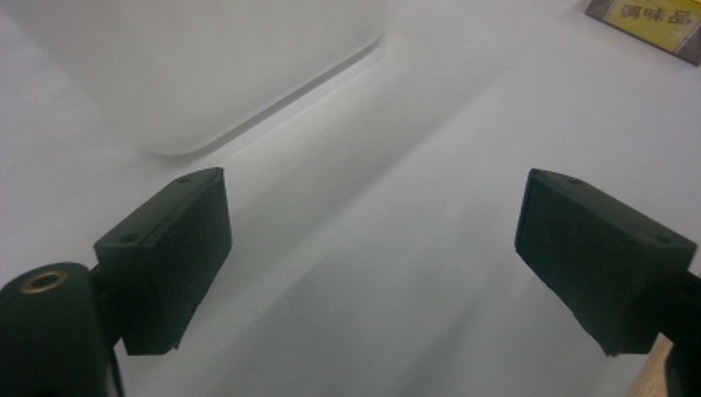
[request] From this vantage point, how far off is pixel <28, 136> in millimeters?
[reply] Approx. 157 millimetres.
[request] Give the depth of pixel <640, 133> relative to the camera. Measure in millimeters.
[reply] Approx. 145 millimetres.
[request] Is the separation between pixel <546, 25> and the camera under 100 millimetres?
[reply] No.
